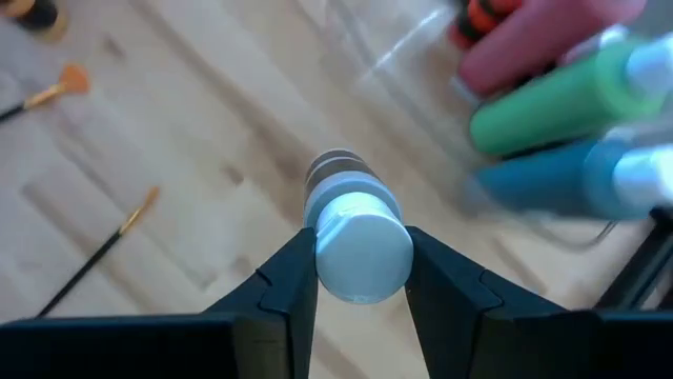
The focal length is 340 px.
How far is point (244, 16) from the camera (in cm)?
30.3
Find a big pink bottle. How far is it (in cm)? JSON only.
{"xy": [552, 24], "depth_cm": 22.1}
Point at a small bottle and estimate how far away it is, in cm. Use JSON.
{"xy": [599, 180], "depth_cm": 18.5}
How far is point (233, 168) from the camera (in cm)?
29.1
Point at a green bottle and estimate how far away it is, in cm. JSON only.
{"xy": [611, 88], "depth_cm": 19.2}
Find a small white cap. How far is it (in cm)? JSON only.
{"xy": [365, 245], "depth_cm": 9.2}
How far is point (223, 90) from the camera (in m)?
0.295
